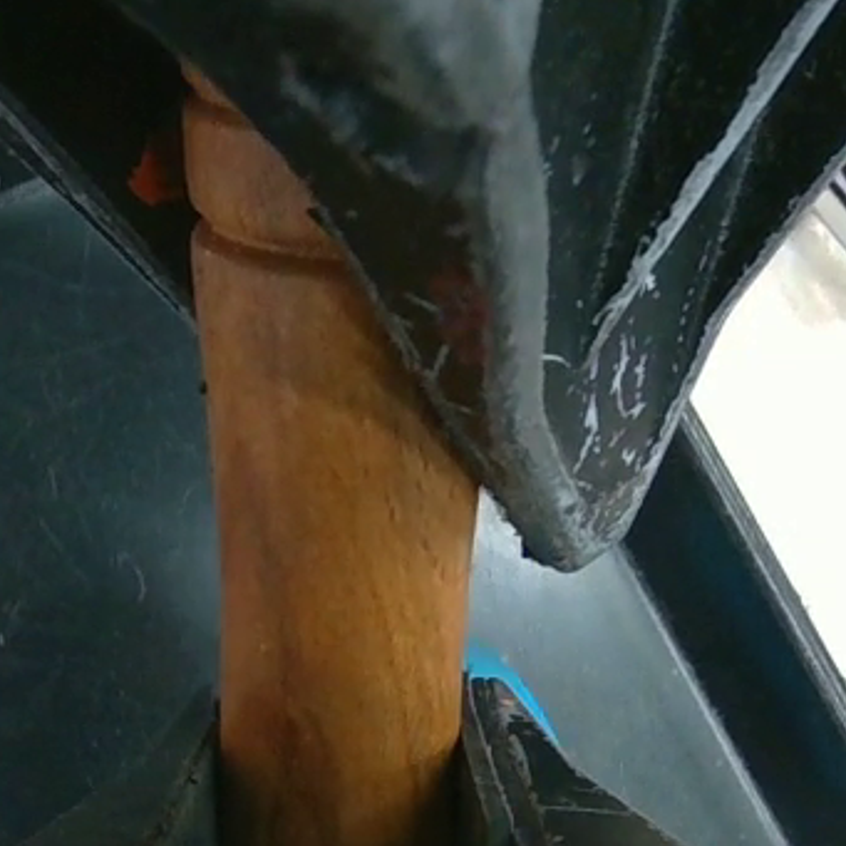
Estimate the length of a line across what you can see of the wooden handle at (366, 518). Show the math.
True size ≈ 2.5 cm
Edges: (221, 526), (474, 513)
Apparent size = √((474 − 221)² + (526 − 513)²) = 253 px
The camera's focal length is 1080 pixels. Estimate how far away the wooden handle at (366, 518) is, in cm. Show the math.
Distance = focal length × true size ÷ apparent size = 1080 × 2.5 ÷ 253 = 10.7 cm
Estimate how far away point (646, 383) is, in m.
0.102
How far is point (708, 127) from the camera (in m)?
0.074
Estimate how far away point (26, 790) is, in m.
0.190
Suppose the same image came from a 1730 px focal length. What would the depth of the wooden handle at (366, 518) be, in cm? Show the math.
Distance = focal length × true size ÷ apparent size = 1730 × 2.5 ÷ 253 = 17.1 cm
